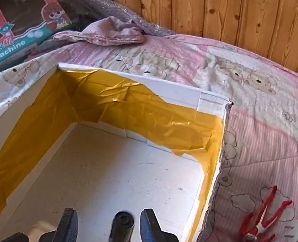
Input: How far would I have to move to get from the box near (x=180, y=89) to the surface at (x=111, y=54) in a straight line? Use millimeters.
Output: 339 millimetres
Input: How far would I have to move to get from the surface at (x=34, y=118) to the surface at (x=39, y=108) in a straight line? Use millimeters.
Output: 16 millimetres
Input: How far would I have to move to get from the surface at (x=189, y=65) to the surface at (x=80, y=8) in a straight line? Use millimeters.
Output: 392 millimetres
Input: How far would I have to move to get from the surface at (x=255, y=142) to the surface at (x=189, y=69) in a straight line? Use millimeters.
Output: 218 millimetres
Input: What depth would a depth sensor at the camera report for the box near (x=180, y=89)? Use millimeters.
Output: 238 millimetres
